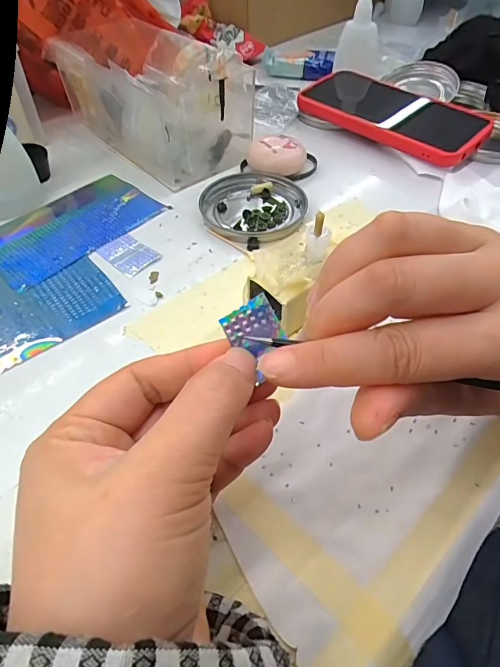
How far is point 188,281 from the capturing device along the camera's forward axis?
0.913 feet

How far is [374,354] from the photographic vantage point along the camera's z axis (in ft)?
0.440

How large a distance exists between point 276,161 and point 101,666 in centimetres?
33.3

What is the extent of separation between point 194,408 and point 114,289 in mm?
170

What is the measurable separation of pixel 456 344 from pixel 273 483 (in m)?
0.105

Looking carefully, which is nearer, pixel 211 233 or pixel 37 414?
pixel 37 414

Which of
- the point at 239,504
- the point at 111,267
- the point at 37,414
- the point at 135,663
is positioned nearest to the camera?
the point at 135,663

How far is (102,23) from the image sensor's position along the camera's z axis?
15.54 inches

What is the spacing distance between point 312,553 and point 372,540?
0.026 meters

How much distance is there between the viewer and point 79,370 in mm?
235

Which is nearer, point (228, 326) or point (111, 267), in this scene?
point (228, 326)

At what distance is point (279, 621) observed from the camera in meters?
0.158

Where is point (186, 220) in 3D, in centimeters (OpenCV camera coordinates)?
(-4.8, -8.5, 32.1)

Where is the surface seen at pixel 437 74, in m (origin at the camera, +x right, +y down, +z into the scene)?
(0.192, -0.265, 0.438)

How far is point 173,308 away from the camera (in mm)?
264

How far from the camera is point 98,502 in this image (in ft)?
0.362

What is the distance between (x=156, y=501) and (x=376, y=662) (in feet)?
0.360

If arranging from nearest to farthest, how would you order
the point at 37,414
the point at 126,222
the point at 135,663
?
1. the point at 135,663
2. the point at 37,414
3. the point at 126,222

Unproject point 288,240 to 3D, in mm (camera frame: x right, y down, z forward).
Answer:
(27, -66, 305)

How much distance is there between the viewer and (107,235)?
1.015 feet

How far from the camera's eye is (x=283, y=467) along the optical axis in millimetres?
199

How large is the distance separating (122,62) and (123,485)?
453 millimetres
